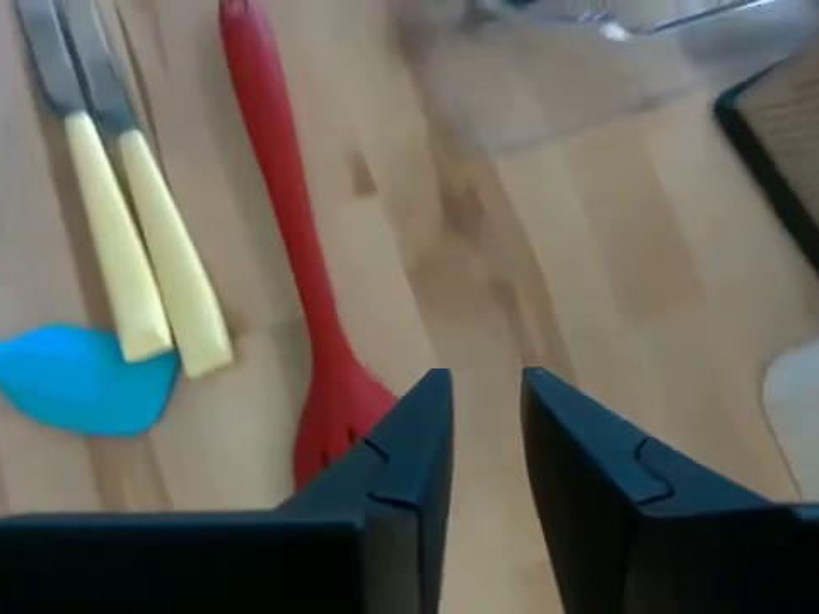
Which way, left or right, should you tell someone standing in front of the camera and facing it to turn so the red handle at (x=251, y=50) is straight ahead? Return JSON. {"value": "right"}
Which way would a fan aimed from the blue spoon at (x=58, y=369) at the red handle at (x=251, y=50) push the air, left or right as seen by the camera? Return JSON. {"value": "right"}
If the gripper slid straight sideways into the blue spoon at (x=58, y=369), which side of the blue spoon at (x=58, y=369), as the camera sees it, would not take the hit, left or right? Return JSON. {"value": "left"}
